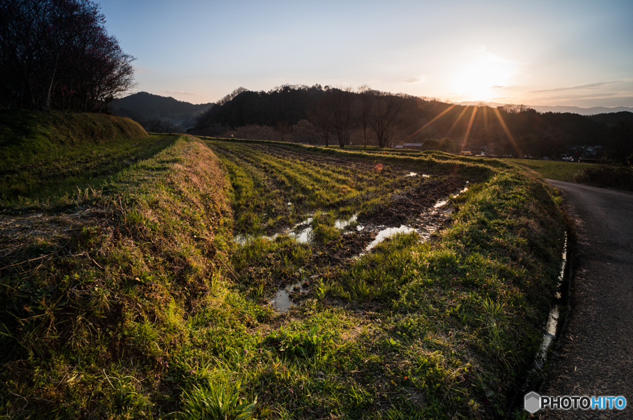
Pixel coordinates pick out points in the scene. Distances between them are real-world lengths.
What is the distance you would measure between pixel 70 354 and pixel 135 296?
0.74m

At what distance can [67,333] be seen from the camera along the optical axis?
2154mm

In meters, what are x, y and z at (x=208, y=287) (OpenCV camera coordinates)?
(-1.88, 1.34, 3.98)

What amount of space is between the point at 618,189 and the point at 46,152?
1353 inches

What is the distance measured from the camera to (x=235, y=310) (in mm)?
3732

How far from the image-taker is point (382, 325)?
350 centimetres

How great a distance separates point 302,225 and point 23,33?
85.2 ft

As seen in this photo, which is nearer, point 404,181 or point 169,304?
point 169,304

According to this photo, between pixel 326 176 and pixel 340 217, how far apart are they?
22.3ft

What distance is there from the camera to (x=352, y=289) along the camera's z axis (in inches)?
177

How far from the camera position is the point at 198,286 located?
151 inches

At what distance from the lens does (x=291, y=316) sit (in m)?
3.86

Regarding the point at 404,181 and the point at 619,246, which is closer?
the point at 619,246

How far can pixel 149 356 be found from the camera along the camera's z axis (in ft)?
8.26

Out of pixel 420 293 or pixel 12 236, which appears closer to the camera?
pixel 12 236

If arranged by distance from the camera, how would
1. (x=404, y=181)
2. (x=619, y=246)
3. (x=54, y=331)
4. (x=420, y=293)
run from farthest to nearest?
(x=404, y=181)
(x=619, y=246)
(x=420, y=293)
(x=54, y=331)

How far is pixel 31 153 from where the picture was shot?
12.0m

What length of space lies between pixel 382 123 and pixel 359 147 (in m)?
12.2

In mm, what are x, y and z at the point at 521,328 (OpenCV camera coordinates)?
(3132, 1819, 3512)

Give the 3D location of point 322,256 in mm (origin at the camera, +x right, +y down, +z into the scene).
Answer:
(165, 1170, 5836)

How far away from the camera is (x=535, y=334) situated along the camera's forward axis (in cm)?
356

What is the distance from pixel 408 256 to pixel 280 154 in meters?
23.1

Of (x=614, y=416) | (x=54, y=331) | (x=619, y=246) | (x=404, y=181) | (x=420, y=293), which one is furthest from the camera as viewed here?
(x=404, y=181)
